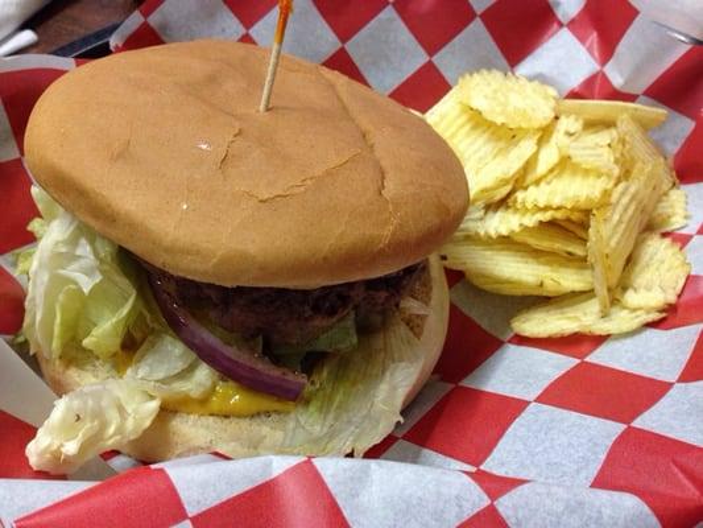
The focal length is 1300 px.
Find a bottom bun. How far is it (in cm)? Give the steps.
Location: (259, 427)
Edge pixels: (57, 391), (445, 335)
Size in the image = √((445 − 57)² + (391 − 335)²) = 392 px
True size ≈ 10.5 cm
Depth = focal length × true size / size in the image = 1300 × 10.5 / 392 = 34.8 cm
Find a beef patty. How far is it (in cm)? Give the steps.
Location: (297, 305)
Edge pixels: (186, 305), (408, 289)
Size in the image = √((408 − 186)² + (305 − 289)²) = 223 px
True size ≈ 5.9 cm
Depth = focal length × true size / size in the image = 1300 × 5.9 / 223 = 34.4 cm
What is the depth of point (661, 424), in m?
0.341
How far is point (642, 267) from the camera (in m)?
0.418
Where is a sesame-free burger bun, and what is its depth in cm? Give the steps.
Location: (243, 168)
Edge pixels: (29, 128), (464, 207)
Size in the image = √((464 − 29)² + (207 − 128)²) = 442 px
True size ≈ 11.4 cm
Depth = focal length × true size / size in the image = 1300 × 11.4 / 442 = 33.5 cm
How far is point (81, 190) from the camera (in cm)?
32.6
